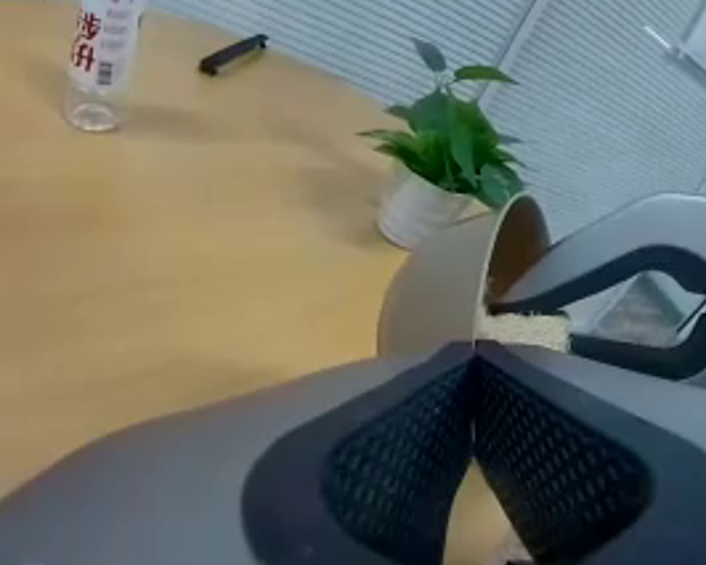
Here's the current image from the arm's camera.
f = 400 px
Guess how far the small black pen @ 229,57 is from the lens. Answer: 24.2 inches.
Length of the straight line joining the spot at 455,173 and the small black pen @ 229,57? Answer: 18.6 inches.
In this image, is the spot at 250,311 over 7 inches away from the camera? Answer: Yes.
